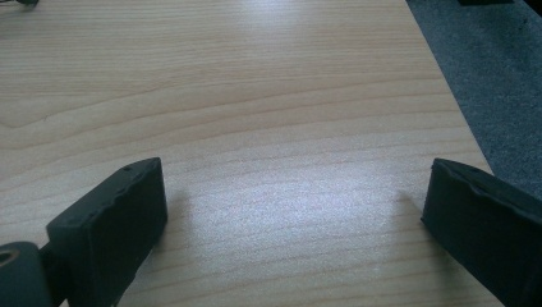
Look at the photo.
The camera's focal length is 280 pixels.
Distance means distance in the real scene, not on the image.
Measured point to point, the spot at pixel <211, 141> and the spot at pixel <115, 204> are 7 centimeters apart.
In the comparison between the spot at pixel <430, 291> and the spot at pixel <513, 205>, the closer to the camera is the spot at pixel <513, 205>.
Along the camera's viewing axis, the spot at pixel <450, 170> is 8 centimeters out.
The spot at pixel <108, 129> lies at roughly 14 centimeters from the camera.
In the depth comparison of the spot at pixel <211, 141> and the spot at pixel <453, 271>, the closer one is the spot at pixel <453, 271>.
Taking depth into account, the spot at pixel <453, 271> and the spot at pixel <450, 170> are 5 centimeters apart.
